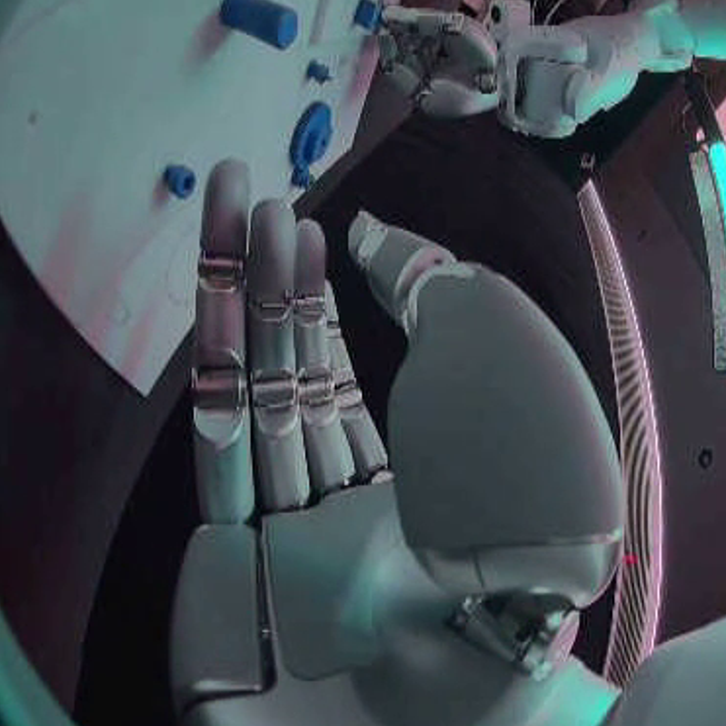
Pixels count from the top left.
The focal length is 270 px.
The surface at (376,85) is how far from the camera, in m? 0.313 m
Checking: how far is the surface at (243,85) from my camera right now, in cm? 12.1 cm
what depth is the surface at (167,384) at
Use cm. 22.9 cm
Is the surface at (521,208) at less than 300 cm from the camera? Yes
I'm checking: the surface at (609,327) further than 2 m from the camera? No
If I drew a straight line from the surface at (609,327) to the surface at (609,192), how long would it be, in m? 1.240 m
